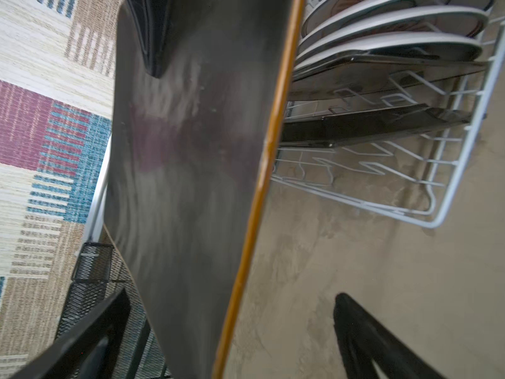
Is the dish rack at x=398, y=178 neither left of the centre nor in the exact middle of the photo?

yes

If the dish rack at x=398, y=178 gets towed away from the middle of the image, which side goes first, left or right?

right

